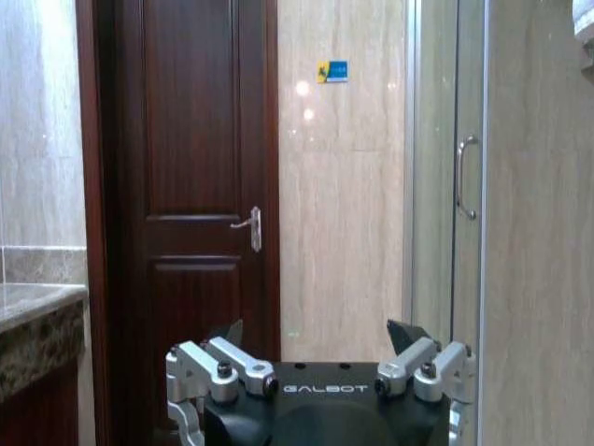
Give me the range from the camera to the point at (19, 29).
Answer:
Approximately 1.292 meters.
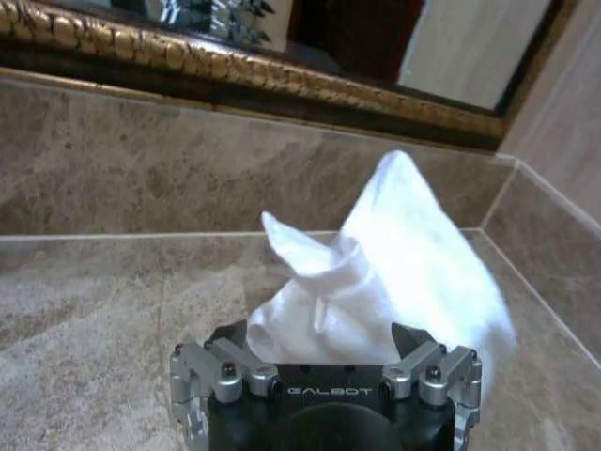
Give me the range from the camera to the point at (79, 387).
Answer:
Approximately 0.246 meters.
